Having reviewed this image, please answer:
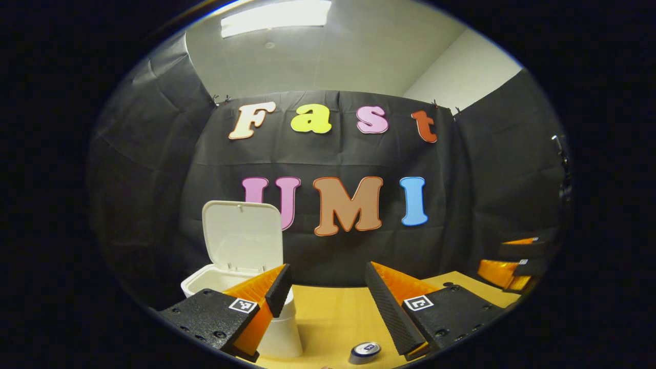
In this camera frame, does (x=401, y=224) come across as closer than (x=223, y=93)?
Yes

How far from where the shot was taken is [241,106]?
0.867m

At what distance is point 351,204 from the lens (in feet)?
2.300

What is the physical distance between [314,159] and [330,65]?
5.498 ft

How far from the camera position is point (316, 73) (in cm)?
161.4

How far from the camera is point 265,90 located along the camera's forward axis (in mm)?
1907

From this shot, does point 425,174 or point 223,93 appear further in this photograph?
point 223,93

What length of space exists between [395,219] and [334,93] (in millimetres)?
909

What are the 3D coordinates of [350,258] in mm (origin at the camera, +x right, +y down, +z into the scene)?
(107, 380, 681)

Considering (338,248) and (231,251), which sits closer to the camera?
(231,251)

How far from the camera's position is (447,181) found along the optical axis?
694 millimetres

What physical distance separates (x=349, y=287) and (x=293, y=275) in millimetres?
287

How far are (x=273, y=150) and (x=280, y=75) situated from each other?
1751 millimetres

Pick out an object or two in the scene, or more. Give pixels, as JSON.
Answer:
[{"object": "white desktop bin", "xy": [280, 332]}, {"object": "pop can", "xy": [364, 352]}]

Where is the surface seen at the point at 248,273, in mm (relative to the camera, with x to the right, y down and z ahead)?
(-192, 241, 303)

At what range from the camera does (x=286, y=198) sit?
0.715 meters

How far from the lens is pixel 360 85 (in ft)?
5.690

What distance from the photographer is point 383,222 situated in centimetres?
69.9
